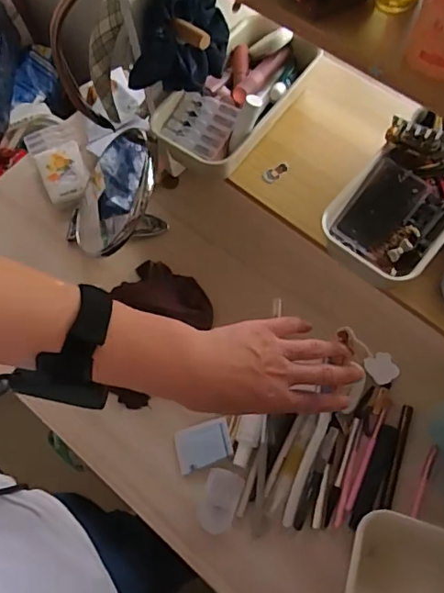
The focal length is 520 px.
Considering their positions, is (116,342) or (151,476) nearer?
(116,342)

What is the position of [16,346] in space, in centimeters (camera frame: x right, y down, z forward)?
(-13.2, 3.2, 33.2)

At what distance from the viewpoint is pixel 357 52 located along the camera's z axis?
30.6 cm

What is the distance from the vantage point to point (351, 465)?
0.517 metres

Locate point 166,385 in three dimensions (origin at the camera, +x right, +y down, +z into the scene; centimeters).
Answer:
(-4.0, 6.4, 37.5)

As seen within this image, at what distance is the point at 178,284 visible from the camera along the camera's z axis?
583mm

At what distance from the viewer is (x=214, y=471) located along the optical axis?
51.5 centimetres

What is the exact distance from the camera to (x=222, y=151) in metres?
0.512

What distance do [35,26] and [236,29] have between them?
0.677m

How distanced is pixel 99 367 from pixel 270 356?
0.457 feet

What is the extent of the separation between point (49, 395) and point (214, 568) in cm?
24.2

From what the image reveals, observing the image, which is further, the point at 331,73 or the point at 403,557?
the point at 331,73

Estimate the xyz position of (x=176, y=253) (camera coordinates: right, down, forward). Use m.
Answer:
(-0.058, -0.055, 0.656)

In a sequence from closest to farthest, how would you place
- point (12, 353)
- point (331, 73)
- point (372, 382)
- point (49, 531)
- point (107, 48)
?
1. point (12, 353)
2. point (49, 531)
3. point (107, 48)
4. point (372, 382)
5. point (331, 73)

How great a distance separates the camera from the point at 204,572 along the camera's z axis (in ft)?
1.627

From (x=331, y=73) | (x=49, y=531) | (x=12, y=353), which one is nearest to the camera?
(x=12, y=353)

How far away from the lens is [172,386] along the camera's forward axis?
14.83 inches

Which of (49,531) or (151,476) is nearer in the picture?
(49,531)

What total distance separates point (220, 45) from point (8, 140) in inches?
21.65

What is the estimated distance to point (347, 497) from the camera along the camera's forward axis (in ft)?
1.659

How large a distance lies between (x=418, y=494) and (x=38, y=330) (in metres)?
0.393

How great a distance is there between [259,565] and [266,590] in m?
0.022

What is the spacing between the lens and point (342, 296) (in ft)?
2.008
